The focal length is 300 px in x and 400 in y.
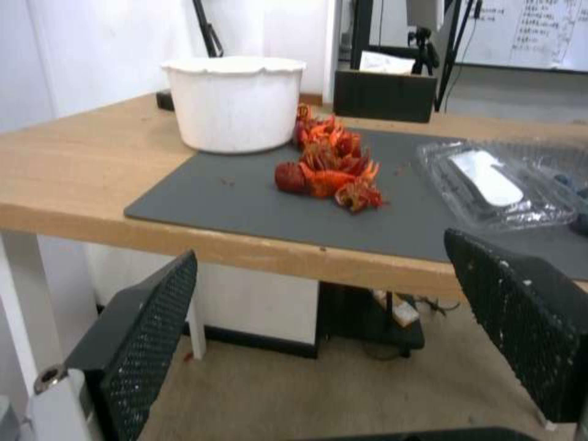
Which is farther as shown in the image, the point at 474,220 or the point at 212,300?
the point at 212,300

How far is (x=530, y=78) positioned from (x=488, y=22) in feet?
2.06

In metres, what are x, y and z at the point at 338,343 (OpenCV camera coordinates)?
(0.197, 0.372, 1.239)

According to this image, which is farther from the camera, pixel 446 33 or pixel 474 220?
pixel 446 33

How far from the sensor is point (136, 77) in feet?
2.96

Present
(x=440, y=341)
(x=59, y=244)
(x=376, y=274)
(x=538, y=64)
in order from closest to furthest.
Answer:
1. (x=376, y=274)
2. (x=59, y=244)
3. (x=440, y=341)
4. (x=538, y=64)

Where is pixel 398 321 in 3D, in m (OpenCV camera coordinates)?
(0.440, 0.298, 1.214)

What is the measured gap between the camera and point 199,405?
3.334ft

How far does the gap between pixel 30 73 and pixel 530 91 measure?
3.23m

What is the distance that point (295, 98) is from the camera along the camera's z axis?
46.0 cm

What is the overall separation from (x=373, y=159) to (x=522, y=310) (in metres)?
0.39

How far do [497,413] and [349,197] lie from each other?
1.11m

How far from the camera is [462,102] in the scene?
2.56 metres

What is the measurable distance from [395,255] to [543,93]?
308.9cm

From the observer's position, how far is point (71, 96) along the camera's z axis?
95.7 cm

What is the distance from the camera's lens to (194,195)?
327 millimetres

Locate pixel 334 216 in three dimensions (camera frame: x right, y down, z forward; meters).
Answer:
(0.044, -0.006, 0.300)

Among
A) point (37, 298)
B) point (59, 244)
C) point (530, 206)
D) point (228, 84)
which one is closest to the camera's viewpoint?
point (530, 206)

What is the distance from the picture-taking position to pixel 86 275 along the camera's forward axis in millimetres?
1194

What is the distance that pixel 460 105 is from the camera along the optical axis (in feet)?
8.45

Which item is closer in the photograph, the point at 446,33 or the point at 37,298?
the point at 37,298

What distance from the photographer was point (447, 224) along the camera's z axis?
0.30m

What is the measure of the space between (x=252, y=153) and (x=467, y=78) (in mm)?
2697
